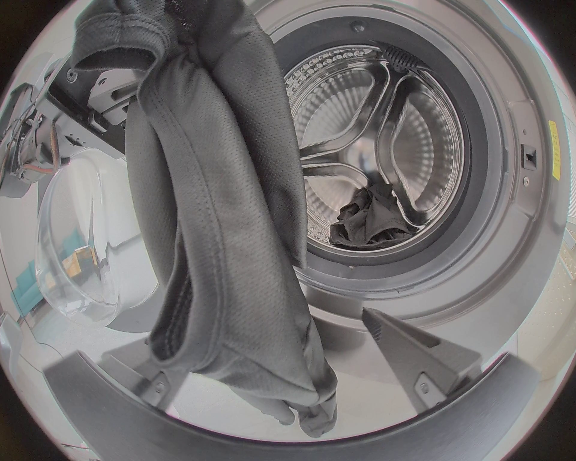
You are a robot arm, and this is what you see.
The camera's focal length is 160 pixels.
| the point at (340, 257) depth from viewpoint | 239mm. |
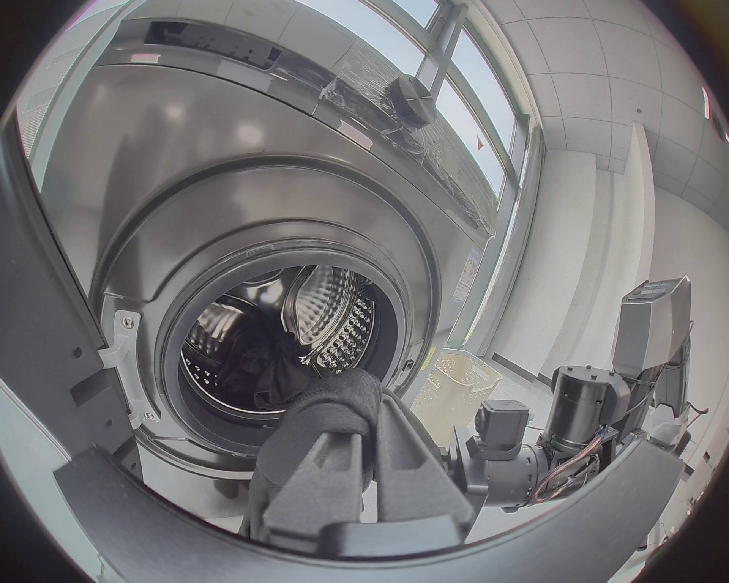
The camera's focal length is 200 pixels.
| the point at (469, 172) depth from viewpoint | 251mm. |
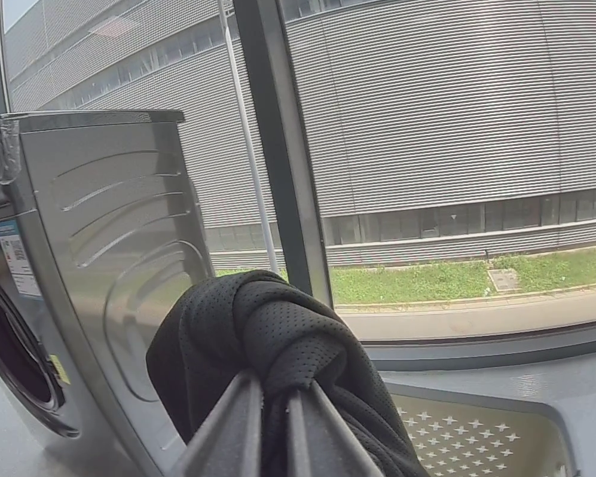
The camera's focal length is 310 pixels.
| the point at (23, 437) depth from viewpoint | 707mm. |
